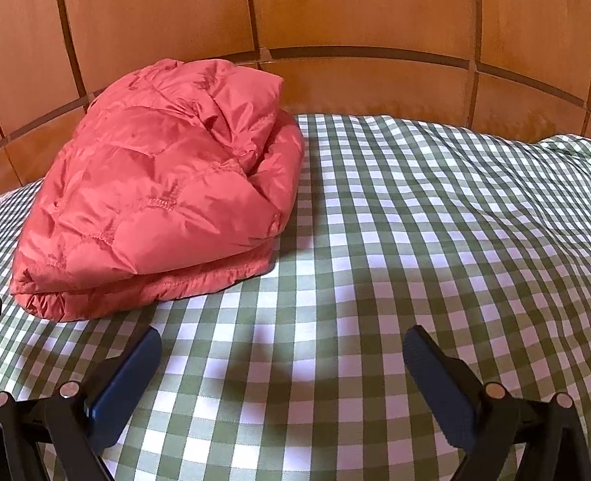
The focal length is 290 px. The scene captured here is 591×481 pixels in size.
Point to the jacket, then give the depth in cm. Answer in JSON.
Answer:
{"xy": [159, 187], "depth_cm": 16.9}

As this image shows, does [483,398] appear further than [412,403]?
No

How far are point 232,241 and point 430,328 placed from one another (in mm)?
149

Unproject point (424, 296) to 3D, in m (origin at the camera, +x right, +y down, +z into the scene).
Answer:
(0.098, 0.041, 0.203)

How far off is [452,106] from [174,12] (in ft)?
1.77

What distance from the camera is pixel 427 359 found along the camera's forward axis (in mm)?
85

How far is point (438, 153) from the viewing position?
366mm

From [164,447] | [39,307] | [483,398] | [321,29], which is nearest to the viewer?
[483,398]

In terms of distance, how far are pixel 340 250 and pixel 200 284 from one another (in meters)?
0.12

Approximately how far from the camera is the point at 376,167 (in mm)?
349

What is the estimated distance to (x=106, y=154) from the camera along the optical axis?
17.8 centimetres

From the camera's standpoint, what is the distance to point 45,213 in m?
0.17

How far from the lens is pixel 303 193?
31.0 cm

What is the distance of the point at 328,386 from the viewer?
160 millimetres

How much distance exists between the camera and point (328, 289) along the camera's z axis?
0.21m

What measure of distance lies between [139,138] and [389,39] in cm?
45.7

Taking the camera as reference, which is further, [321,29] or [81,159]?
[321,29]

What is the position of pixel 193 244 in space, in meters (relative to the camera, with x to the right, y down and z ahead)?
(-0.064, 0.002, 0.176)
